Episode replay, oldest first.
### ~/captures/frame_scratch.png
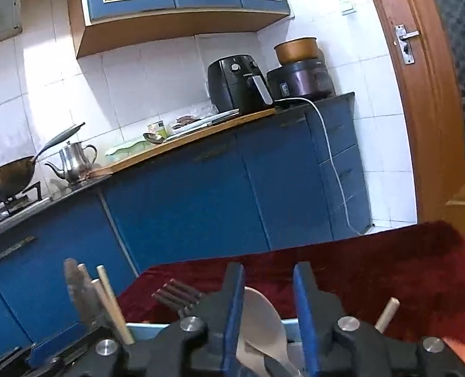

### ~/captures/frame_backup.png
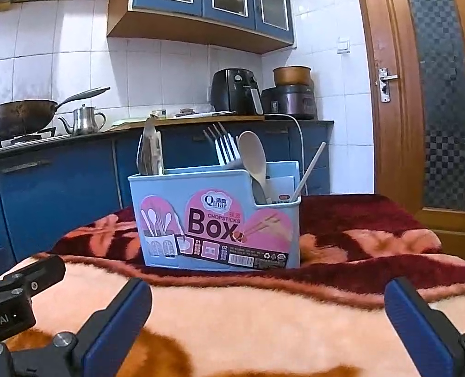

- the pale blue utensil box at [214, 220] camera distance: 28.8 centimeters
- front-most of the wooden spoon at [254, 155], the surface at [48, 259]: the surface at [48, 259]
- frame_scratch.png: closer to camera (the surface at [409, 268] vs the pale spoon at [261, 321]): the pale spoon at [261, 321]
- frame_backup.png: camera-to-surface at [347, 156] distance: 156.3 centimeters
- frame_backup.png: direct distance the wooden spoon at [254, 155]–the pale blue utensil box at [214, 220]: 8.8 centimeters
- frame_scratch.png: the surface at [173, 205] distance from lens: 79.7 centimeters
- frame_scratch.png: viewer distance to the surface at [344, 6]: 112.9 centimeters
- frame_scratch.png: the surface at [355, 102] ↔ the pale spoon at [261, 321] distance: 142.7 centimeters
